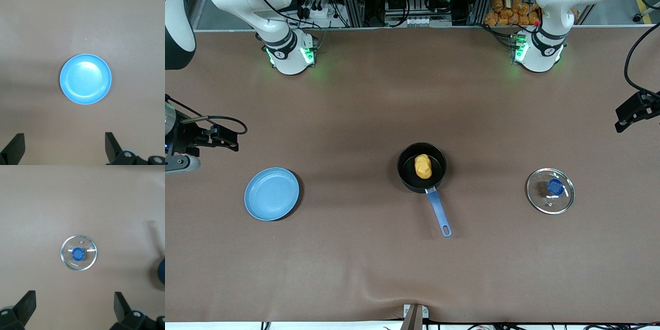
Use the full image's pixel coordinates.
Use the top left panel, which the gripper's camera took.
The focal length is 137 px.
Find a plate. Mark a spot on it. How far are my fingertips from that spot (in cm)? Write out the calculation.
Where the fingertips would meet: at (64, 134), depth: about 16.4 cm
Plate: at (86, 78), depth: about 53.6 cm
Ahead = object depth - fingertip depth = 53.6 - 16.4 = 37.2 cm
Right of the fingertips: about 5.8 cm
Down from the fingertips: about -8.3 cm
Straight-line distance = sqrt(ahead^2 + right^2 + down^2) = sqrt(37.2^2 + 5.8^2 + (-8.3)^2) = 38.6 cm
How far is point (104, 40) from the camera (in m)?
0.513
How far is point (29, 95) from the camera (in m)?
0.562
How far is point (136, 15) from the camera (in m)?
0.493
